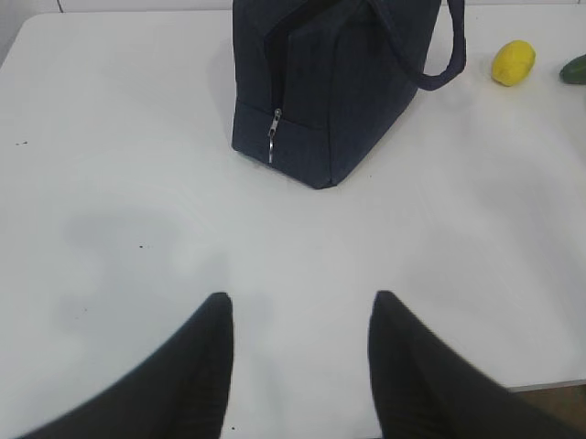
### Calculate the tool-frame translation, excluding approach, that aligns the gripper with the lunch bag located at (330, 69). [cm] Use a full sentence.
To center the lunch bag located at (330, 69) on the tool axis, the gripper moves 2.6 centimeters right and 4.5 centimeters up.

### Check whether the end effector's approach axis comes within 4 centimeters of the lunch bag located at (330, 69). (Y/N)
N

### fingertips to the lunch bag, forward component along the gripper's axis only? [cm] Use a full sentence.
For the fingertips to be even with the lunch bag, the arm must advance 27.0 centimeters.

